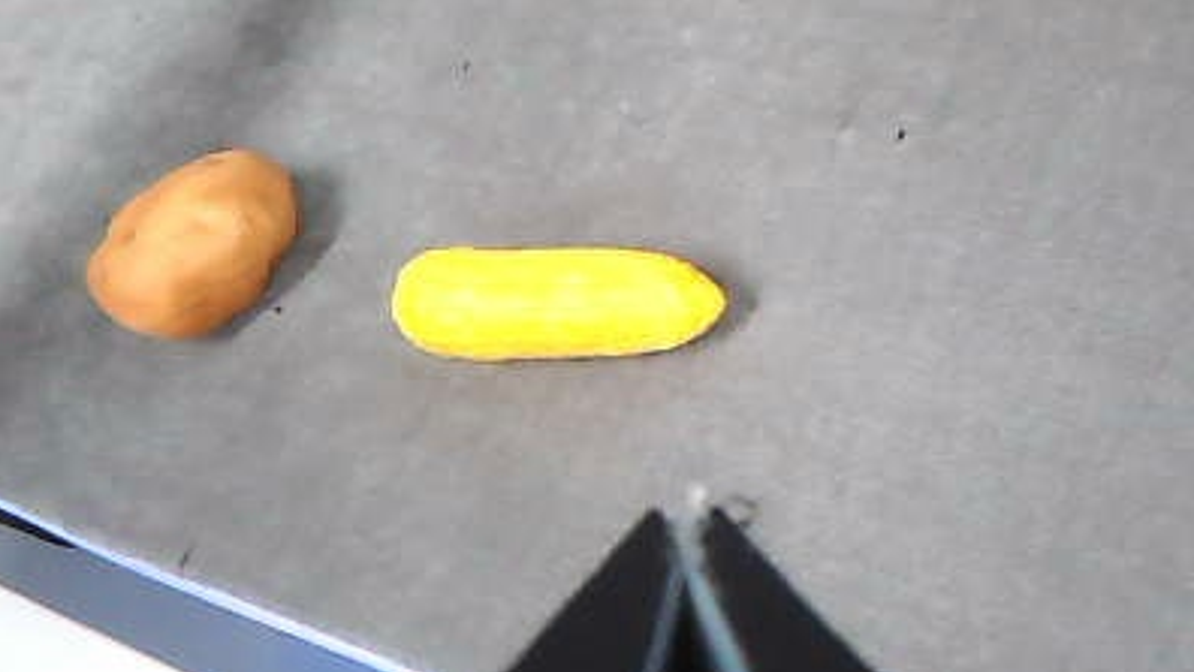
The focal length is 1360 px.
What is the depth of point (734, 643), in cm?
10.1
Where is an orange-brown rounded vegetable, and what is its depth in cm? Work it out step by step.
Location: (188, 254)
Edge pixels: (104, 309), (290, 185)
Apparent size = √((290 - 104)² + (309 - 185)²) = 224 px
True size ≈ 9.1 cm
Distance = focal length × true size / apparent size = 1360 × 9.1 / 224 = 55.2 cm
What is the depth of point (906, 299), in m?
0.50
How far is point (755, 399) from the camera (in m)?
0.50
